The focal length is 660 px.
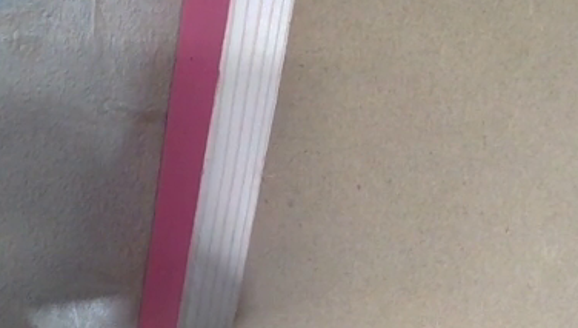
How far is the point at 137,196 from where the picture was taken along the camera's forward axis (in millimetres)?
145

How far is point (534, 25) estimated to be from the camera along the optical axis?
0.655 ft

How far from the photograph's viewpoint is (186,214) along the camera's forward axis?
14.4cm

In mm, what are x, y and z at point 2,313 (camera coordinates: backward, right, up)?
(-134, -62, -32)

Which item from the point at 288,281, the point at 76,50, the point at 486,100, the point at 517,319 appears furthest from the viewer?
the point at 517,319

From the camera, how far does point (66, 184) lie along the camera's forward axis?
5.31 inches

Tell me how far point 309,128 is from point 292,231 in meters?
0.027

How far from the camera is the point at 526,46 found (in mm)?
200

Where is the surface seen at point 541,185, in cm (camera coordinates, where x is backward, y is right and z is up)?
(-22.3, 7.9, -0.8)

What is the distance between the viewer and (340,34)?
164mm

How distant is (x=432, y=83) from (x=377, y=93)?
0.061 ft

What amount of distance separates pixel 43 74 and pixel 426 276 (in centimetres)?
13.0

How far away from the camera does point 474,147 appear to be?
0.200 metres

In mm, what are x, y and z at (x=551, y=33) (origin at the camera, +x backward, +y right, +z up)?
(-204, 73, 36)

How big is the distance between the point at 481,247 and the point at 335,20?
0.094 meters

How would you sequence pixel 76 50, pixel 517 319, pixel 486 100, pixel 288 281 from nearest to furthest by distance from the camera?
1. pixel 76 50
2. pixel 288 281
3. pixel 486 100
4. pixel 517 319

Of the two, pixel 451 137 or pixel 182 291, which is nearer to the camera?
pixel 182 291

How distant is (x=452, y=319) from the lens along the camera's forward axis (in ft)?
0.719

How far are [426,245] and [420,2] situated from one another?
0.229 ft

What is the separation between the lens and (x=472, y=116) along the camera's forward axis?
0.197 m

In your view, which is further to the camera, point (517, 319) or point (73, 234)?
point (517, 319)

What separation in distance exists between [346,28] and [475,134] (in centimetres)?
5.8

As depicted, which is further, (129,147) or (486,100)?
(486,100)
